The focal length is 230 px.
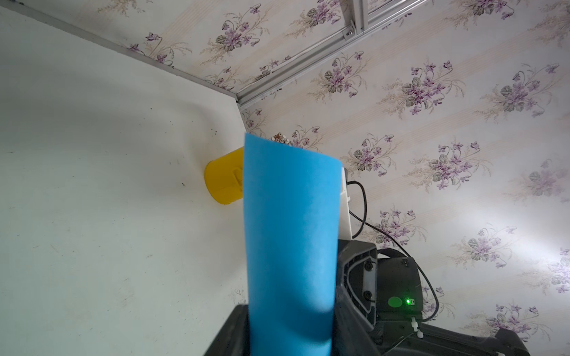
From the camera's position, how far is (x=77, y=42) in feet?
1.075

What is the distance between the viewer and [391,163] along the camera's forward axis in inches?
26.82

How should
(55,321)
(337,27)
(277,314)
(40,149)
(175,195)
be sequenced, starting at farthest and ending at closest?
(337,27) → (175,195) → (40,149) → (55,321) → (277,314)

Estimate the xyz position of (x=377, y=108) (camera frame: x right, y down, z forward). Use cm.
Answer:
(27.0, -19.0, 67.2)

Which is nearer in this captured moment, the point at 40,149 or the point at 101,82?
the point at 40,149

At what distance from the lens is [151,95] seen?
0.414 m

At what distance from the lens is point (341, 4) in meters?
0.547

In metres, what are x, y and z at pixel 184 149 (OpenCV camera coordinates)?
(-0.186, -0.049, 0.440)

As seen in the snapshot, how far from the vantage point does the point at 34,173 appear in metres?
0.241

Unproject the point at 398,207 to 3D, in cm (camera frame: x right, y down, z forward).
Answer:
(34.3, 8.3, 69.0)

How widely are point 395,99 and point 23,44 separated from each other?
0.721 metres

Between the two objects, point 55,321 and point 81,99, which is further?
point 81,99

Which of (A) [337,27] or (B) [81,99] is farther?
(A) [337,27]

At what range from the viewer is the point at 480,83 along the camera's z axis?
0.590 m

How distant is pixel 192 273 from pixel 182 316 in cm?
5.6

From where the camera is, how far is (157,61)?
485 mm

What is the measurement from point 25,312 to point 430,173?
2.594ft

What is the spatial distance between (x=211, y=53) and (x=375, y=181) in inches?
21.49

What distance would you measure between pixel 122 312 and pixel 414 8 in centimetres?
84.2

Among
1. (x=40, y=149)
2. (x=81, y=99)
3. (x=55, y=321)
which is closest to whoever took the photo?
(x=55, y=321)

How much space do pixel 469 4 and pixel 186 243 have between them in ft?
2.700

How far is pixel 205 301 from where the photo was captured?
1.216ft

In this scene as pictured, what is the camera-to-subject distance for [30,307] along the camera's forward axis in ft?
0.684
